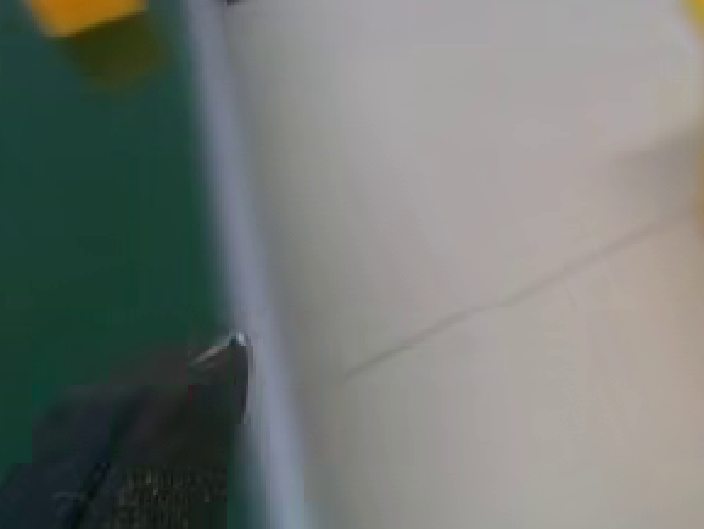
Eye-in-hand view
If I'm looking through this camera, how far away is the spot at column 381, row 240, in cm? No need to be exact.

34cm.

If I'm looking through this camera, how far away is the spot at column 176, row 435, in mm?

84mm.

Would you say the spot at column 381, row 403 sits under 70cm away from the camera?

Yep.

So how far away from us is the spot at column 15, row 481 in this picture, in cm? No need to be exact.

7cm.

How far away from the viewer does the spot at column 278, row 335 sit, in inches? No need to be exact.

13in.

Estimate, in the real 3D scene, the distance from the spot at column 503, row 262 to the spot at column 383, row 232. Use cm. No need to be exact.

5cm.

